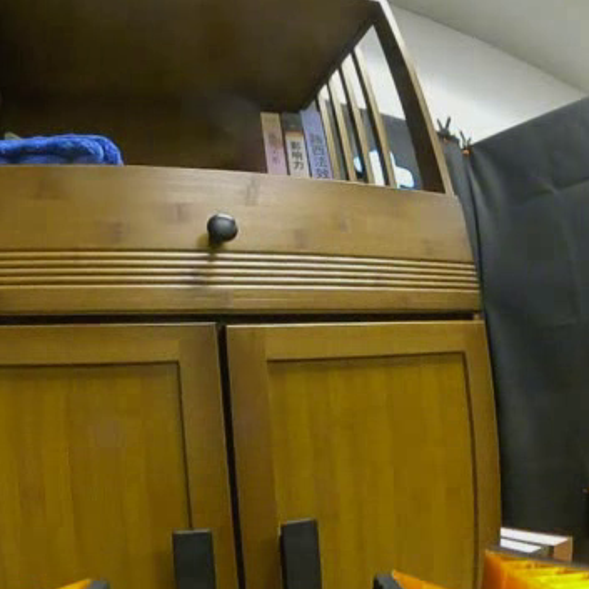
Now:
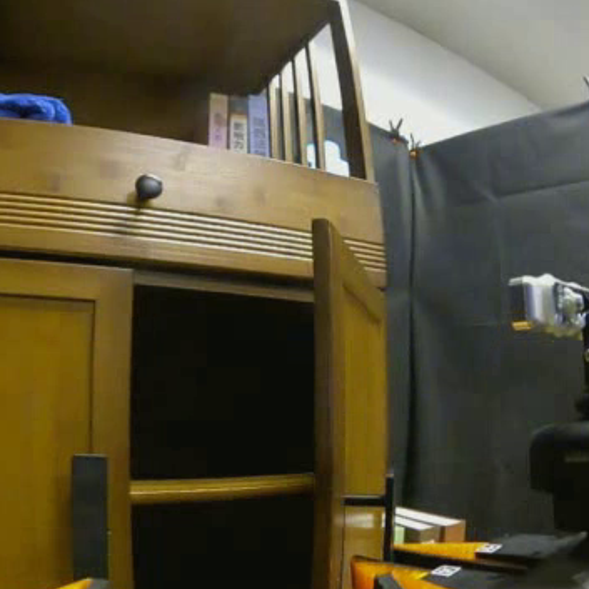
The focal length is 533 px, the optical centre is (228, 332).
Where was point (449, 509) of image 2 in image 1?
[553, 526]
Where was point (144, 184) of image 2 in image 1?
[216, 225]
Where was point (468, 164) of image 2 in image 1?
[523, 157]
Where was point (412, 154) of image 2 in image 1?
[465, 152]
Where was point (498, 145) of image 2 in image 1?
[551, 135]
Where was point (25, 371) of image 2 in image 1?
[112, 445]
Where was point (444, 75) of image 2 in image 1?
[480, 68]
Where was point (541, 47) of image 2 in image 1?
[568, 28]
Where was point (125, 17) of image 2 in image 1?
[157, 41]
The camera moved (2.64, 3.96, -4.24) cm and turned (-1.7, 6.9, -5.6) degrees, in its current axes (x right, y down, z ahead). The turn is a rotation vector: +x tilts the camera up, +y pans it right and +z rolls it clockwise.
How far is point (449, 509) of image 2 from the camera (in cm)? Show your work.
Match in image 1: (553, 526)
Lens distortion: too large to triangulate
Estimated depth ~ 123.1 cm
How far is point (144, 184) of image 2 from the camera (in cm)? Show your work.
Match in image 1: (216, 225)
Lens distortion: too large to triangulate
Estimated depth ~ 49.2 cm
